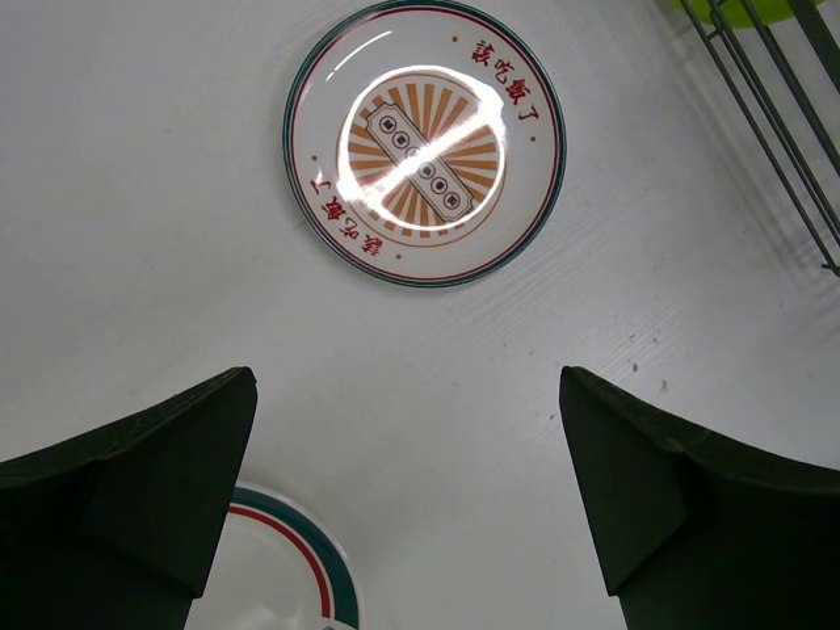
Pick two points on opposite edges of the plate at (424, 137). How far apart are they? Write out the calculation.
Physical size: about 17.9 cm
Edge pixels: (284, 143), (565, 143)
Size in the image = 565 - 284 = 281 px
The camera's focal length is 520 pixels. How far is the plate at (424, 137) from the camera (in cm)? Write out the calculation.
Depth = focal length * physical size / size in the image = 520 * 17.9 / 281 = 33.1 cm
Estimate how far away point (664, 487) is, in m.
0.086
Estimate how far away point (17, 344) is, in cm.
31.4
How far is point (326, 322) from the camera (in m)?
0.337
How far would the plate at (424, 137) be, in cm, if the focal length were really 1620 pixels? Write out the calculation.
Depth = focal length * physical size / size in the image = 1620 * 17.9 / 281 = 103.2 cm
